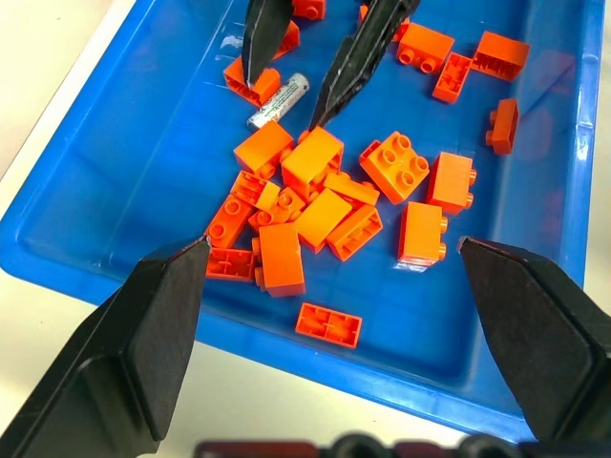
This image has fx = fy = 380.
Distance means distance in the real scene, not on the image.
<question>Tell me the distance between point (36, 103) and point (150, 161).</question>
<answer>9.5 cm</answer>
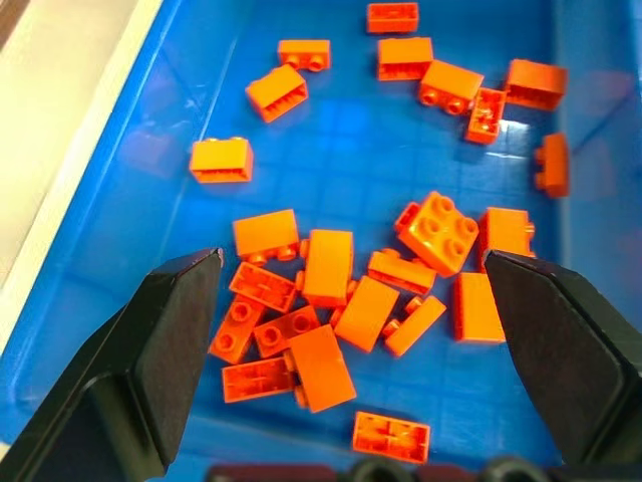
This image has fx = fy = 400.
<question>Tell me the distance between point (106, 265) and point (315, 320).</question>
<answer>9.5 cm</answer>
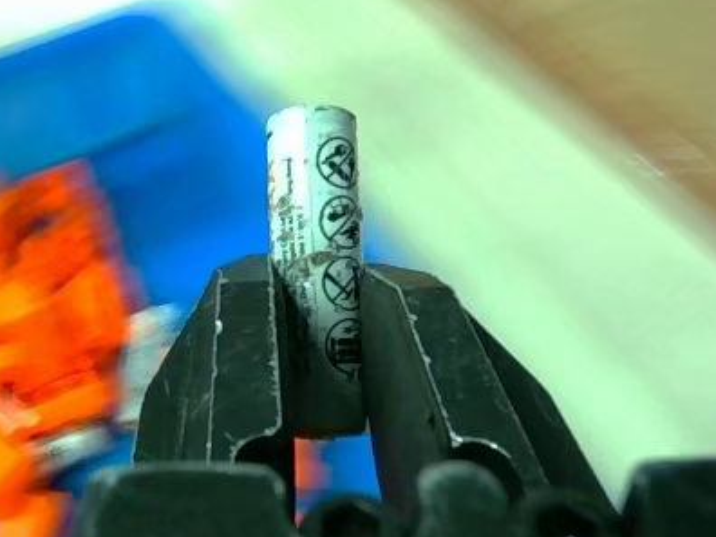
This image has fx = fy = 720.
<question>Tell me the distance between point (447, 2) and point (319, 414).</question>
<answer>34.5 cm</answer>
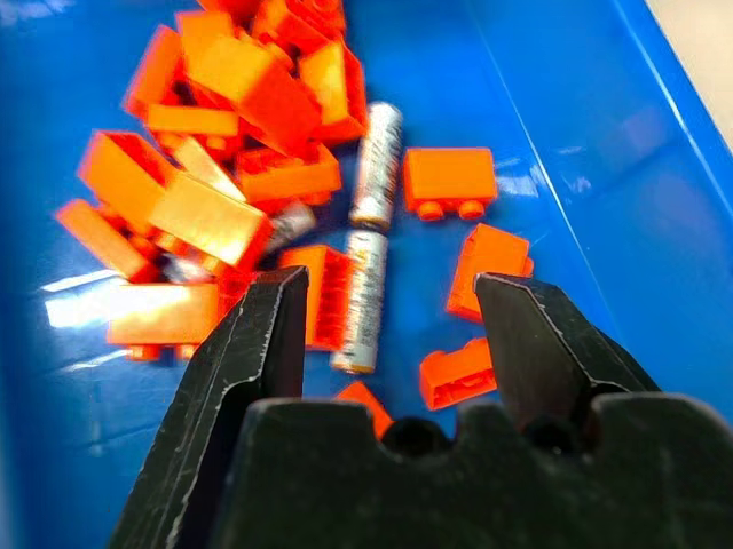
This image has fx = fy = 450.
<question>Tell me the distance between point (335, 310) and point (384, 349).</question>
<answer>2.3 cm</answer>
